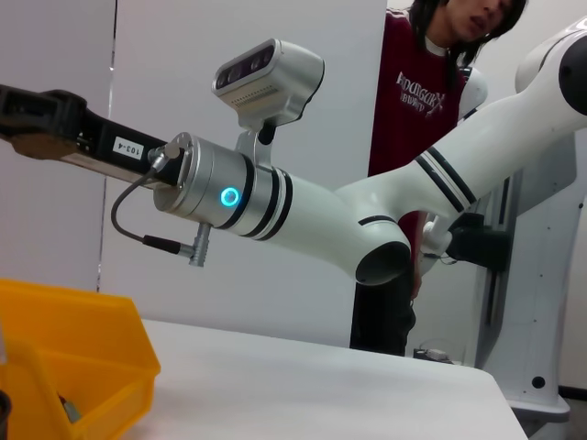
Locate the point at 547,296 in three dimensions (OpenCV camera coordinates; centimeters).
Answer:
(89.0, 25.5, 193.9)

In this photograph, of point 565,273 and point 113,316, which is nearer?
point 113,316

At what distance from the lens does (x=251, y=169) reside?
19.87 inches

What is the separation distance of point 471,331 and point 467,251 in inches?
13.13

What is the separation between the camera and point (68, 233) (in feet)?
2.69

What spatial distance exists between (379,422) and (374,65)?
19.47 inches

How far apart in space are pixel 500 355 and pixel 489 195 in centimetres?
56.7

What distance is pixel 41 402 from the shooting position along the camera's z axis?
38.4cm

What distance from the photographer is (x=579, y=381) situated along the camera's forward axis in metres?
2.84

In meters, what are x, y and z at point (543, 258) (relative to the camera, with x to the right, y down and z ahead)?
(0.873, 0.121, 1.927)

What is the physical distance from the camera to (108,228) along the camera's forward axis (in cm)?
87.5

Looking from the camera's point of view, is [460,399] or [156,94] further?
[156,94]

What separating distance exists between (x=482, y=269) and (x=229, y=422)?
167.1 centimetres

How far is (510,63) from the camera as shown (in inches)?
104.91

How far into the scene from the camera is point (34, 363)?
38.2 cm

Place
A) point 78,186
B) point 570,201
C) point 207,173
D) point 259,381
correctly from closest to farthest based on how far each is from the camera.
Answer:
point 207,173 < point 259,381 < point 78,186 < point 570,201

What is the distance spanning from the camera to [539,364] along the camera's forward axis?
1972 mm

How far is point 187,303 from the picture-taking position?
869 mm

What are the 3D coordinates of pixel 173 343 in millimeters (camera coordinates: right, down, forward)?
(-156, 165, 767)

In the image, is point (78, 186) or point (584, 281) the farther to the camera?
point (584, 281)

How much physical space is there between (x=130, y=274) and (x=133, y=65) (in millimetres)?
321

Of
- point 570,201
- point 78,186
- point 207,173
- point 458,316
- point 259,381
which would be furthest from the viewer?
point 458,316

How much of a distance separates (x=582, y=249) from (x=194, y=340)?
2.54 metres
